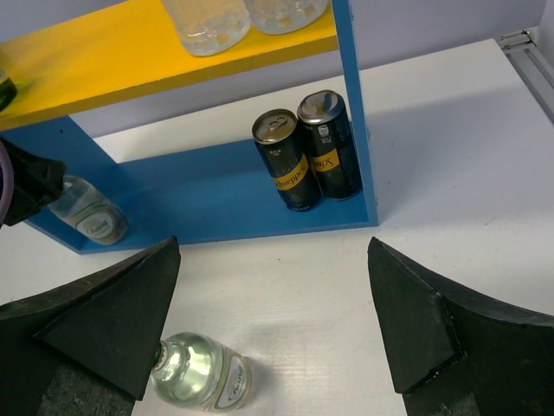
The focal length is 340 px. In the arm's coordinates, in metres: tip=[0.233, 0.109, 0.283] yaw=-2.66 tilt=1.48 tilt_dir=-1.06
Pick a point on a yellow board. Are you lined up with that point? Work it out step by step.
Yellow board: at (119, 52)
Going straight down, the gripper lands at: (357, 363)
Error right in the image: about -0.170 m
Error up in the image: about 0.245 m
Image right, in the arm's axes = (cos(yaw), sin(yaw)) = (cos(-2.66), sin(-2.66)) = (-0.886, -0.463)
Image up, in the arm's axes = (-sin(yaw), cos(yaw)) = (0.463, -0.886)
Move = error right * image right + error up * image up = -0.170 * (-0.886, -0.463) + 0.245 * (0.463, -0.886) = (0.264, -0.138) m
New position = tip + move = (0.233, 0.109) + (0.264, -0.138) = (0.497, -0.029) m
Distance to move = sqrt(0.264^2 + (-0.138)^2) = 0.298 m
Lined up (within 0.02 m)? 0.298 >= 0.02, so no
